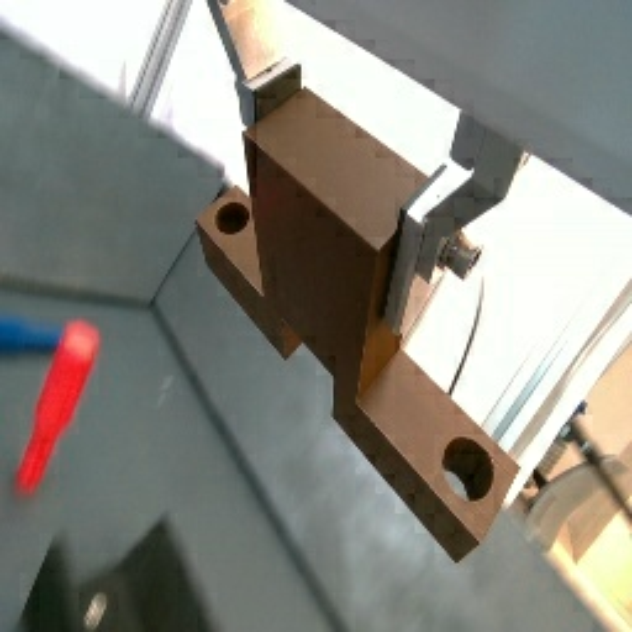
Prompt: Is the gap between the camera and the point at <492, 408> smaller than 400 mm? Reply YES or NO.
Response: NO

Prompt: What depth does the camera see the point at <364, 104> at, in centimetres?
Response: About 66.4 cm

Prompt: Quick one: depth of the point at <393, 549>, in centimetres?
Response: About 40.2 cm

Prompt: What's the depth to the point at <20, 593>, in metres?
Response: About 0.237 m

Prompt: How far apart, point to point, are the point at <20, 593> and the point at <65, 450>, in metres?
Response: About 0.098 m

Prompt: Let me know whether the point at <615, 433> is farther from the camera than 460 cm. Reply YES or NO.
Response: NO

